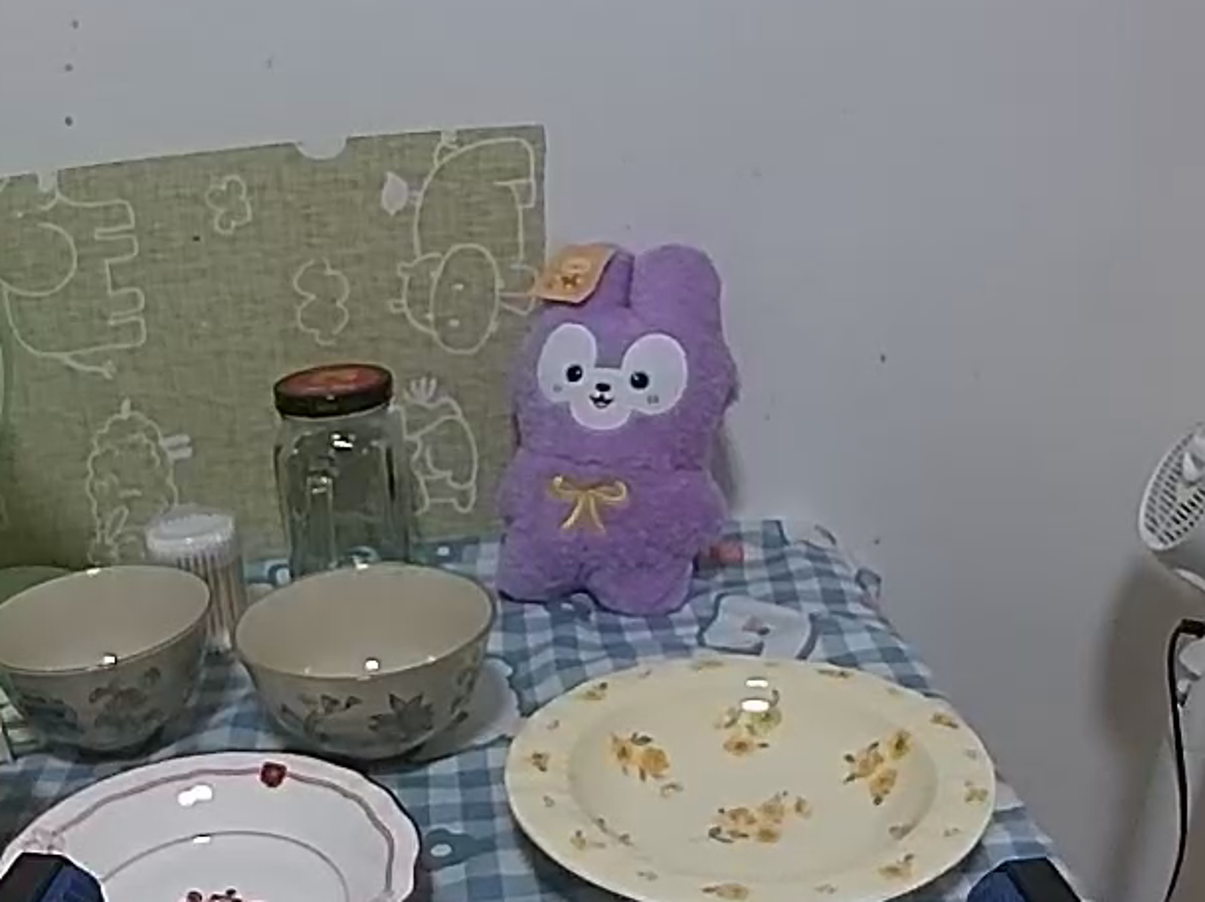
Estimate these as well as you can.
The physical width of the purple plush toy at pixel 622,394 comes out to 12.0 centimetres.
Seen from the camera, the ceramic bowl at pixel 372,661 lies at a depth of 61.4 centimetres.
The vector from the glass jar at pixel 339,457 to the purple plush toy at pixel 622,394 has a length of 17.0 centimetres.
